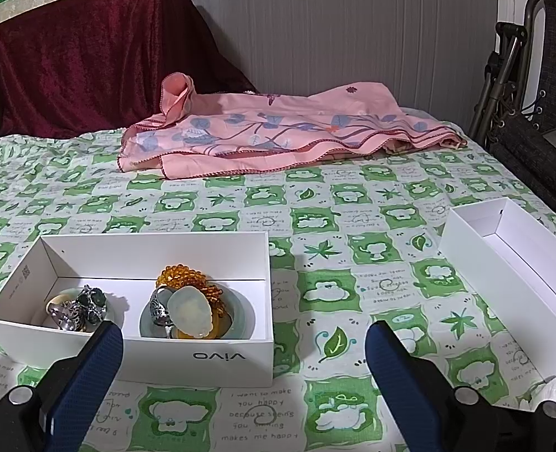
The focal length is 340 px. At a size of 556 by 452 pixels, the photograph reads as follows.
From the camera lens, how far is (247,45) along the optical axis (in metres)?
0.69

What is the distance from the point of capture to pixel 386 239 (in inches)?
11.70

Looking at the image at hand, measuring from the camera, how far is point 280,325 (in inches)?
8.56

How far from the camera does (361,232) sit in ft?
1.01

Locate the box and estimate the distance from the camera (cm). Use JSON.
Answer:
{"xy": [190, 361], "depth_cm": 16.2}

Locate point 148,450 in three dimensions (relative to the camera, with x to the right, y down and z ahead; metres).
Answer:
(-0.065, 0.117, 0.140)

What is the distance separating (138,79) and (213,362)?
52.3 cm

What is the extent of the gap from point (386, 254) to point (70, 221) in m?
0.32

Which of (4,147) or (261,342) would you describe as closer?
(261,342)

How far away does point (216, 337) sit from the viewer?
19.2 cm

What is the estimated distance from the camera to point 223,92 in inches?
27.50

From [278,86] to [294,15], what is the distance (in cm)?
17.2

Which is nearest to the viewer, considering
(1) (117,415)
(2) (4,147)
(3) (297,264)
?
(1) (117,415)

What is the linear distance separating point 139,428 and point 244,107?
60.4 centimetres

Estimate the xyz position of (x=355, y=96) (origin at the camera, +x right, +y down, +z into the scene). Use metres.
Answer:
(0.167, -0.273, 0.675)

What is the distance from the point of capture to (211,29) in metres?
0.66

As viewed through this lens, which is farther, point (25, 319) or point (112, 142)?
point (112, 142)

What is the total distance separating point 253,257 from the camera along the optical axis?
9.44 inches
